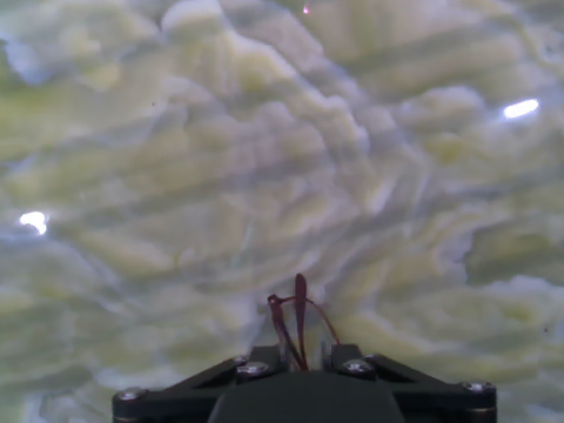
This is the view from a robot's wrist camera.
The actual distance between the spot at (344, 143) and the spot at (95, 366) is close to 7.0 inches.
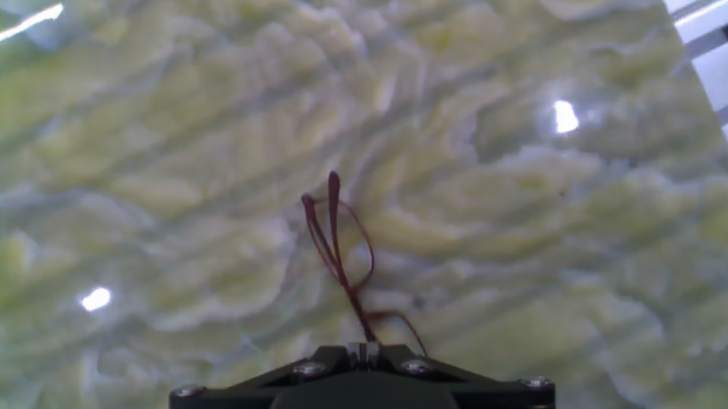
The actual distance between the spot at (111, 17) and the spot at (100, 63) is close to 1.0 inches.
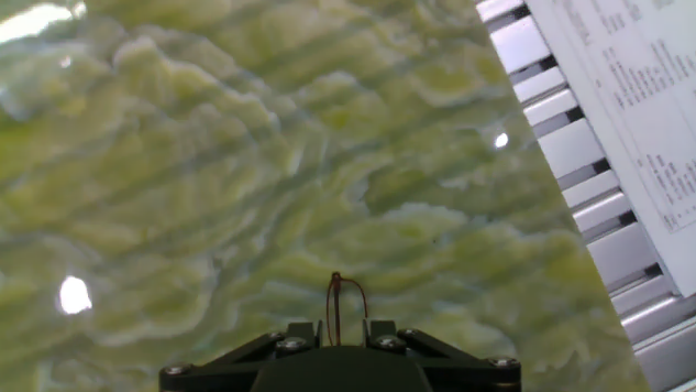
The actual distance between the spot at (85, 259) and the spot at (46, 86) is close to 4.7 inches.
